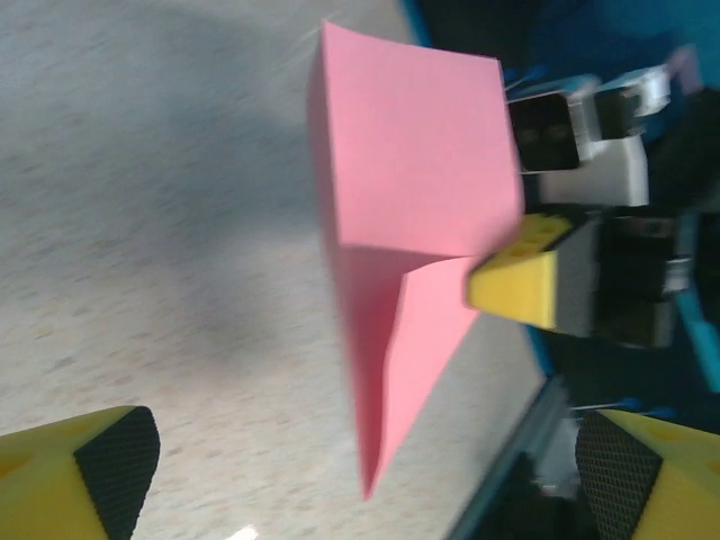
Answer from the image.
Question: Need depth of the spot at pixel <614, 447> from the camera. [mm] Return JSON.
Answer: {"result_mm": 79}

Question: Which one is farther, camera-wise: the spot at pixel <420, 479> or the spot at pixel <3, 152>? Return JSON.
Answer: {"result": "spot at pixel <420, 479>"}

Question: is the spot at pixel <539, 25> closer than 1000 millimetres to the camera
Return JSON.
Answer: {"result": true}

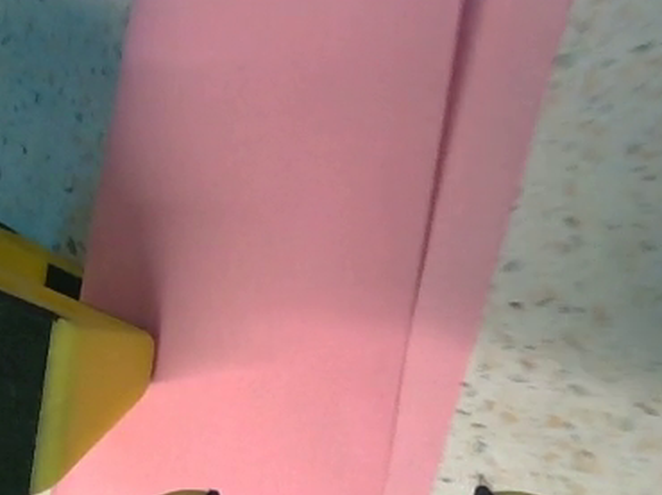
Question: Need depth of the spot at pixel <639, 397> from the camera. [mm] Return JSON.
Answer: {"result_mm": 135}

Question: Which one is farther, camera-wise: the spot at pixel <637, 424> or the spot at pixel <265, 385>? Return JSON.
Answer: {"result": "spot at pixel <265, 385>"}

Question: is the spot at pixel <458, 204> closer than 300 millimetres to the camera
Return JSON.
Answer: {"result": true}

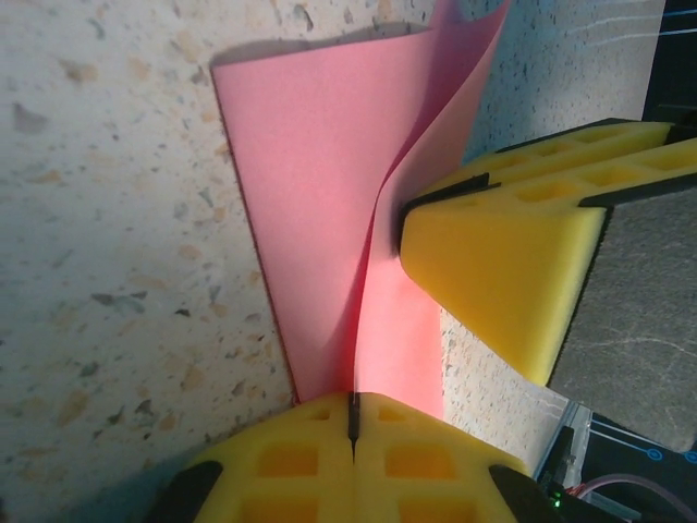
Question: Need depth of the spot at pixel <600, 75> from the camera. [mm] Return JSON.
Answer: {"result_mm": 247}

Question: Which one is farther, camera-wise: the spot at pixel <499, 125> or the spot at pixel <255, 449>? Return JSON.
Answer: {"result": "spot at pixel <499, 125>"}

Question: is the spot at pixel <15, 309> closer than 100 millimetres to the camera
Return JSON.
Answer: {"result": true}

